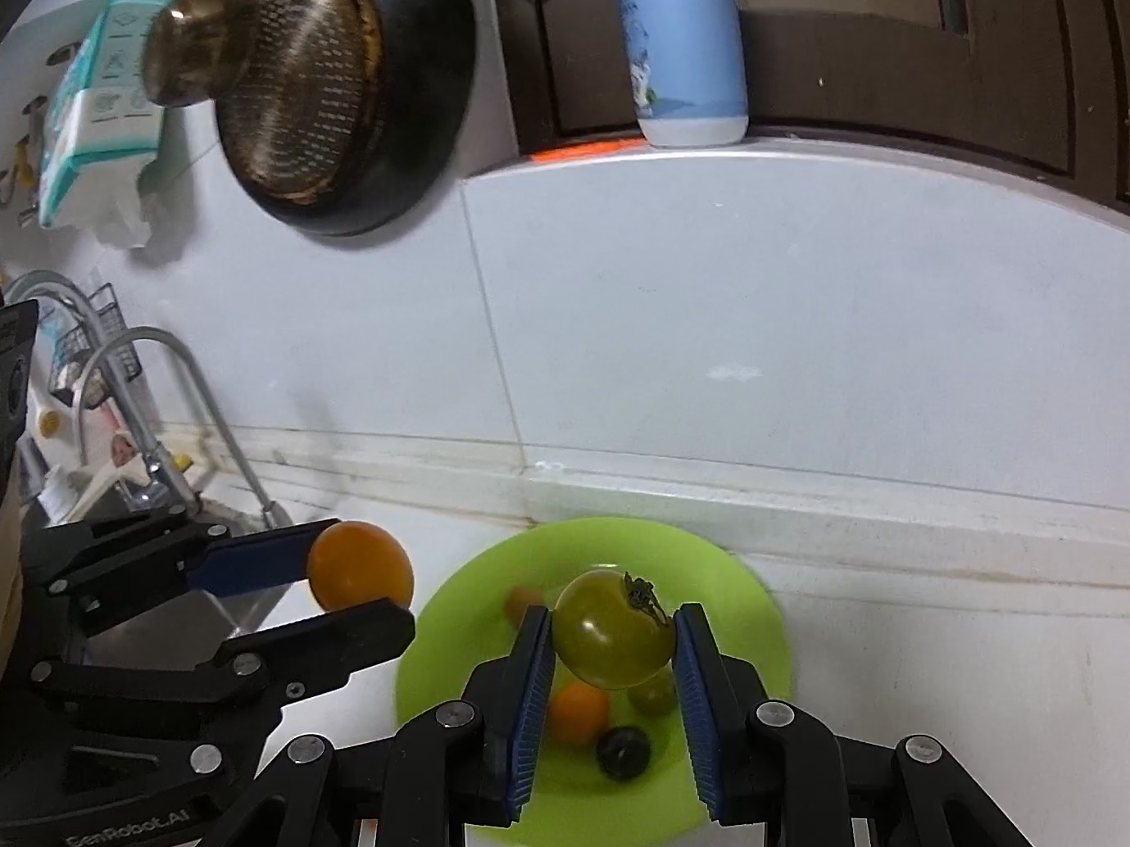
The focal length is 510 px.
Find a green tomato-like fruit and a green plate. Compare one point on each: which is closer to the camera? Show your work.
Green tomato-like fruit: at (612, 635), depth ≈ 10.3 cm
Green plate: at (575, 813), depth ≈ 19.8 cm
Depths: 10.3 < 19.8
Closer: green tomato-like fruit
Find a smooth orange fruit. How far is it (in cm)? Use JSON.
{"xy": [357, 561], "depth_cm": 12.9}
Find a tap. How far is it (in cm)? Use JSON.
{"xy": [270, 509], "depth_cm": 36.2}
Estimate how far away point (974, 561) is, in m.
0.271
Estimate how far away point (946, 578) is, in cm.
28.3
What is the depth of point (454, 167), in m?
0.233
